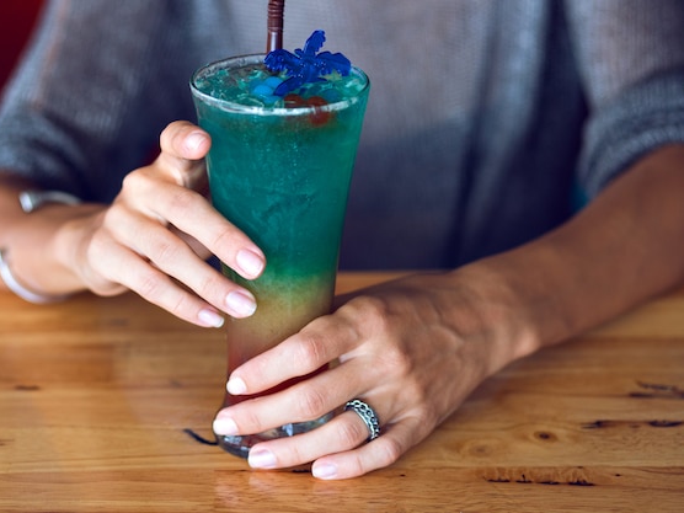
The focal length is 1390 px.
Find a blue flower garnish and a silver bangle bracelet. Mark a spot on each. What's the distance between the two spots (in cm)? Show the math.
Blue flower garnish: pixel (305, 64), depth ≈ 58.7 cm
Silver bangle bracelet: pixel (1, 252), depth ≈ 78.7 cm
Gap in the image plane ≈ 18.8 cm
Depth gap = 78.7 - 58.7 = 20.0 cm
Straight-line distance = √(gap in the image plane² + depth gap²) = √(18.8² + 20.0²) = 27.4 cm
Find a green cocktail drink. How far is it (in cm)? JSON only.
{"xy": [279, 196], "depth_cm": 60.1}
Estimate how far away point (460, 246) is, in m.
1.06
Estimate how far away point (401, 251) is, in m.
1.05
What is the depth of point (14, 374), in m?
0.72
